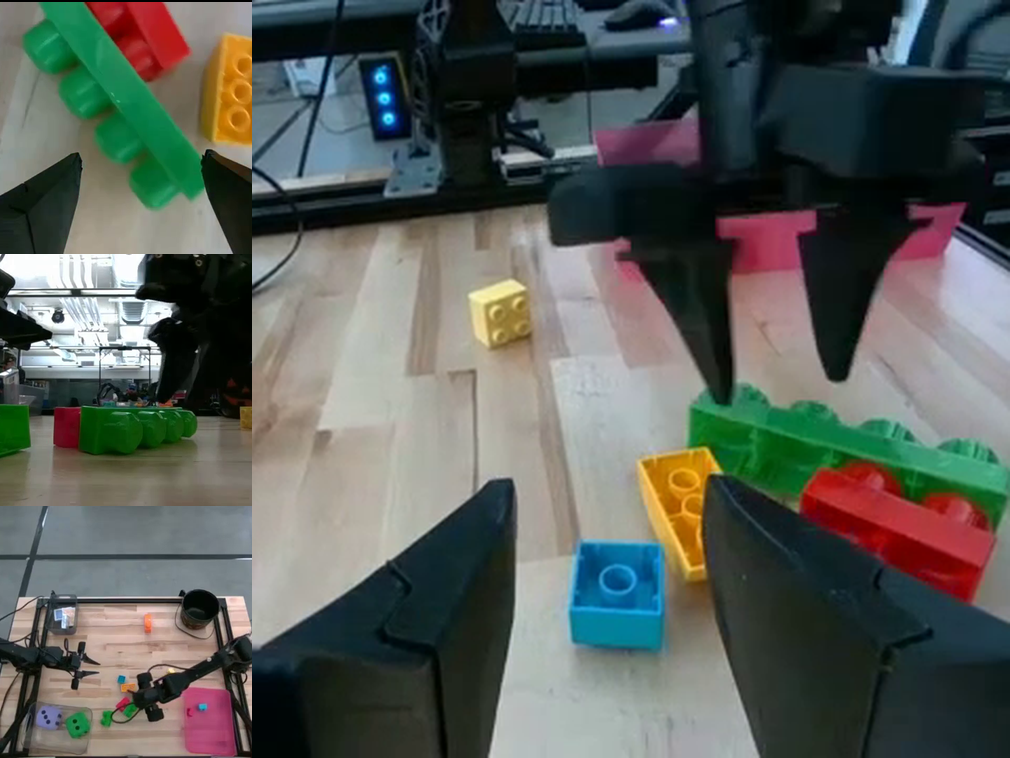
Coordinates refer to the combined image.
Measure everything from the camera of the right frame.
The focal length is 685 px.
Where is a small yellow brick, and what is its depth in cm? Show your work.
Location: (501, 312)
Edges: (494, 285), (509, 344)
Span in pixels = √((509 − 494)² + (344 − 285)²) = 61 px
True span ≈ 3.8 cm
Distance = focal length × true span ÷ span in pixels = 685 × 3.8 ÷ 61 = 42.7 cm
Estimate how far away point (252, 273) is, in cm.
55.1
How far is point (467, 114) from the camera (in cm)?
60.6
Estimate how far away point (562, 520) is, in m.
0.30
